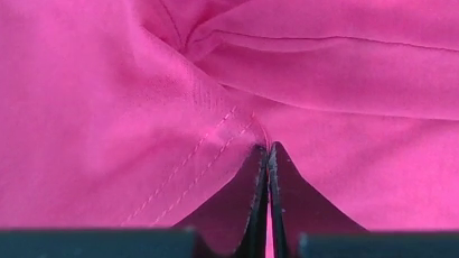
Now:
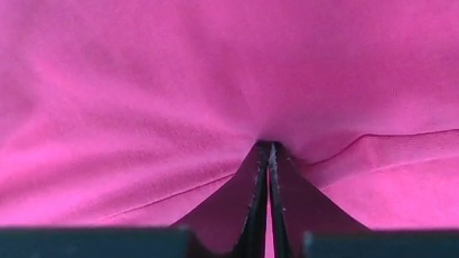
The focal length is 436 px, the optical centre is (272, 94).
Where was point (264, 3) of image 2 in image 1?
out of view
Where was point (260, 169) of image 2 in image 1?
on the gripper
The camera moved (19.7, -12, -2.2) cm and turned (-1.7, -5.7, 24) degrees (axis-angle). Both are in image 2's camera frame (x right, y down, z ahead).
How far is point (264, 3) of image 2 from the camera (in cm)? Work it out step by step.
Match in image 1: out of view, so can't triangulate
Estimated depth ~ 13.2 cm
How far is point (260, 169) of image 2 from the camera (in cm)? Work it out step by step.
Match in image 1: it moves with the camera, so can't triangulate
Estimated depth ~ 11.5 cm
